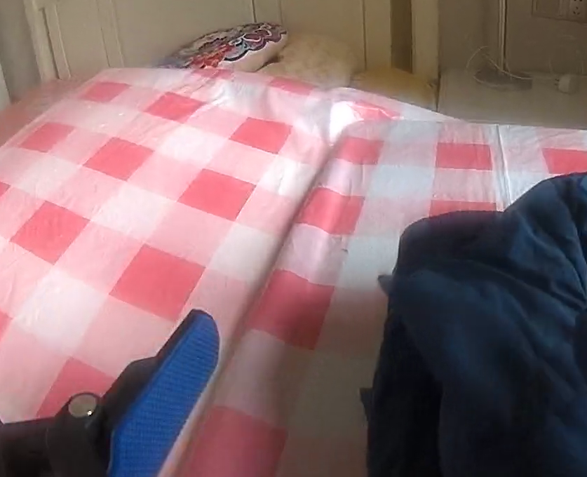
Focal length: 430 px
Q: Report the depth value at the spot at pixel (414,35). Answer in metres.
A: approx. 1.017 m
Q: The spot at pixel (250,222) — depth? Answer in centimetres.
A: approx. 37.4 cm
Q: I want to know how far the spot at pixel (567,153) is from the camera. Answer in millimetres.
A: approx. 388 mm
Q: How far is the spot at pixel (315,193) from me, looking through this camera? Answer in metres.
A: approx. 0.388 m
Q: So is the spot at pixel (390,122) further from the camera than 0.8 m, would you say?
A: no
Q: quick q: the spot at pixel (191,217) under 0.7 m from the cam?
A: yes
